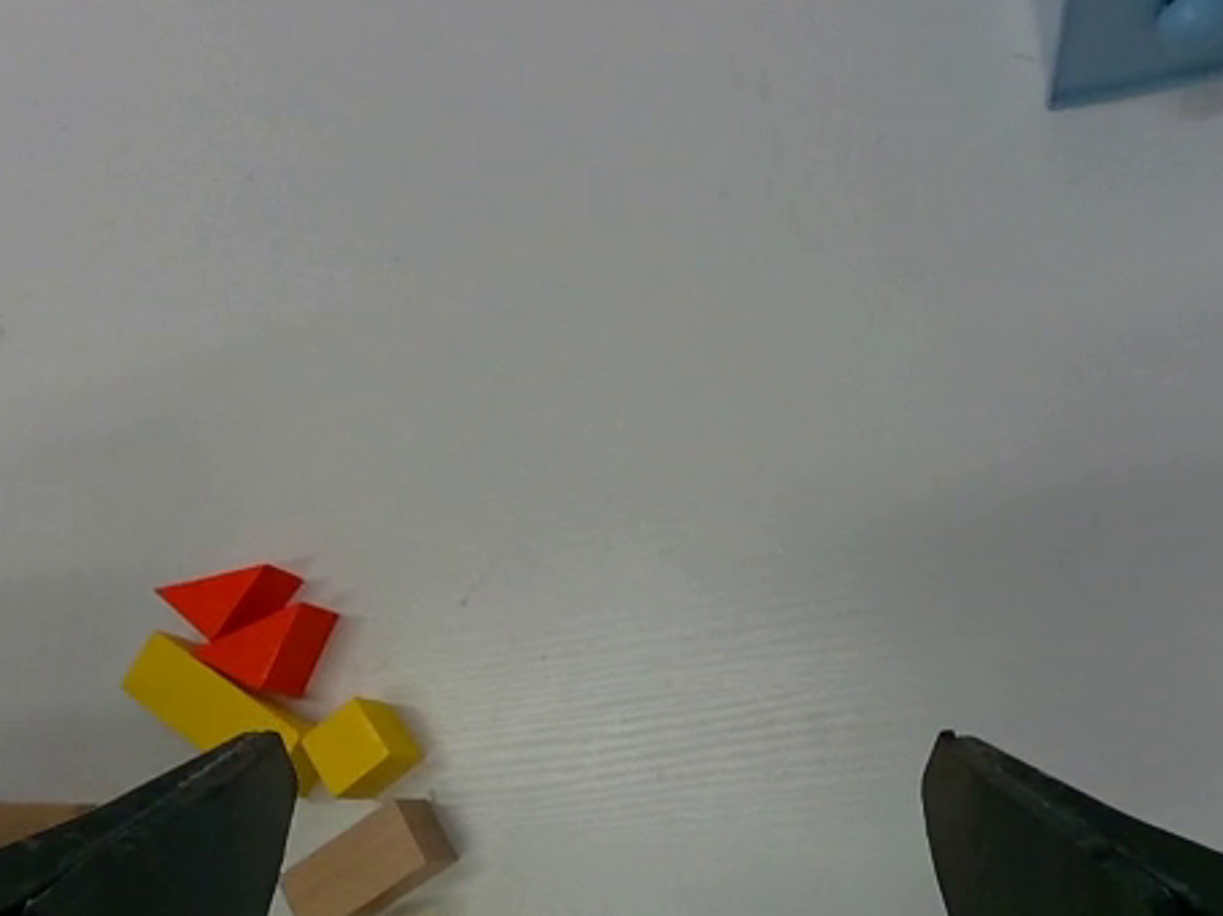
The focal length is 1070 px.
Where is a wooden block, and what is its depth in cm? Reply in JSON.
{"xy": [360, 871], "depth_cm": 34.0}
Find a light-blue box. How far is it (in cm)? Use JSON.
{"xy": [1129, 31], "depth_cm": 31.5}
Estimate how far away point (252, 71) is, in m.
0.45
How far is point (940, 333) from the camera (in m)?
0.34
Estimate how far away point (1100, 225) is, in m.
0.34
